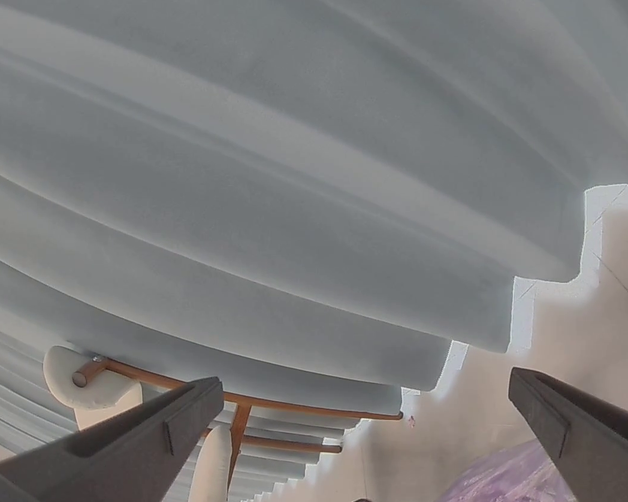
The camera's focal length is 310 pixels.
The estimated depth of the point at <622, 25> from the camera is 21 centimeters.
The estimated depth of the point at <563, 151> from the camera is 33 centimeters.
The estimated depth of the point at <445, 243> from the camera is 44 centimeters.
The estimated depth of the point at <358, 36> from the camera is 27 centimeters.
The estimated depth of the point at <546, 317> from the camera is 43 centimeters.
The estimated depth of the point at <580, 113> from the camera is 25 centimeters.
